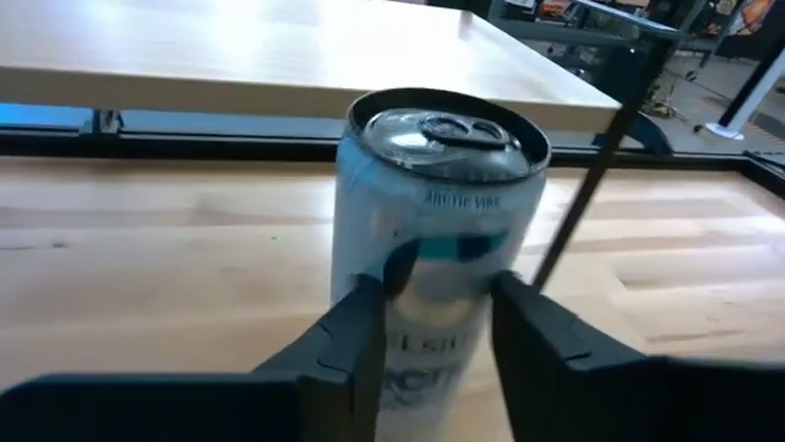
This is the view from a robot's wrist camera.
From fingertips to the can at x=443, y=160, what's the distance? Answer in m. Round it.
0.04
